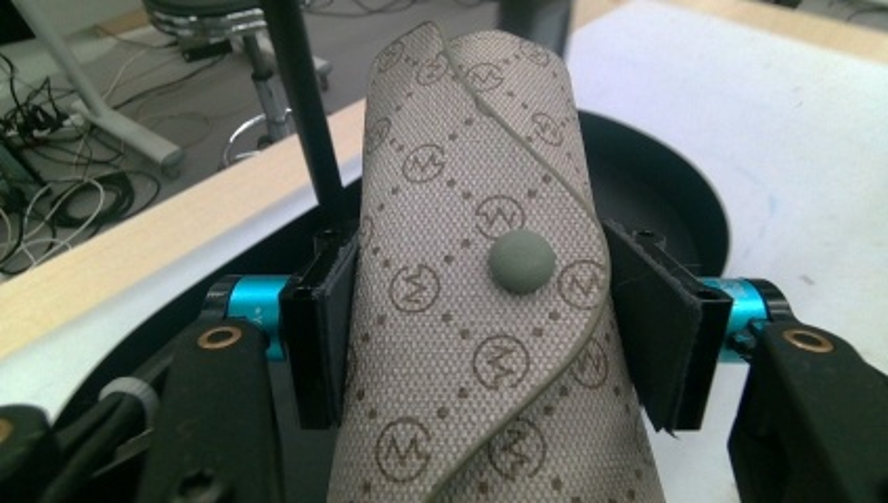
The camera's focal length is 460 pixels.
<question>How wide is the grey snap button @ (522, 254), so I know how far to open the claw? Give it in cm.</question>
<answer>About 1 cm.</answer>
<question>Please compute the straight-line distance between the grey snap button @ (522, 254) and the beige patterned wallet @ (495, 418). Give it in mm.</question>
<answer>About 28 mm.</answer>
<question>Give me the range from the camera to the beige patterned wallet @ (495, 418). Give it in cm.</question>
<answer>About 7 cm.</answer>
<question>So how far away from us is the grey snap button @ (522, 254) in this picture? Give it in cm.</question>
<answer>About 8 cm.</answer>
